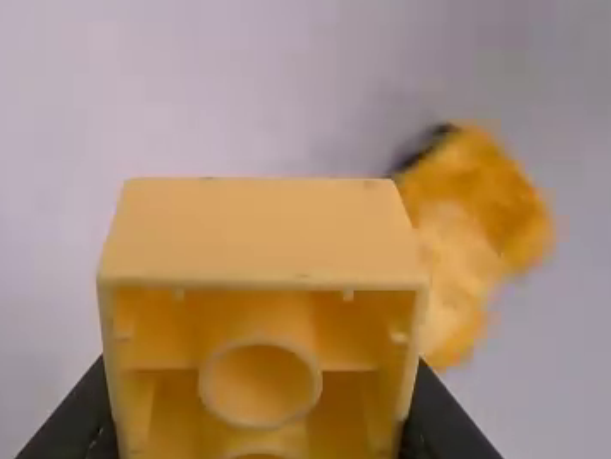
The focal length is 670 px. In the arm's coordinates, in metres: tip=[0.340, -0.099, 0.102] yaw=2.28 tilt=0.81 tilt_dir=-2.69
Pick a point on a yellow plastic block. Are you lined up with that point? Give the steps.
Yellow plastic block: pixel (263, 299)
Spot straight below the gripper: (244, 382)
Gap right in the image ≈ -0.007 m, after correcting for the viewing angle (in raw pixels, the point is right of the landing spot)
Gap up in the image ≈ 0.009 m
Image right, in the arm's axes = (cos(yaw), sin(yaw)) = (cos(2.28), sin(2.28)) = (-0.651, 0.759)
Image up, in the arm's axes = (-sin(yaw), cos(yaw)) = (-0.759, -0.651)
Move = gap right × image right + gap up × image up = -0.007 × (-0.651, 0.759) + 0.009 × (-0.759, -0.651) = (-0.002, -0.011) m
Goal = tip + move = (0.340, -0.099) + (-0.002, -0.011) = (0.338, -0.110) m
Length of the move = √((-0.002)² + (-0.011)²) = 0.011 m
Lined up (within 0.02 m)? 0.011 < 0.02, so yes
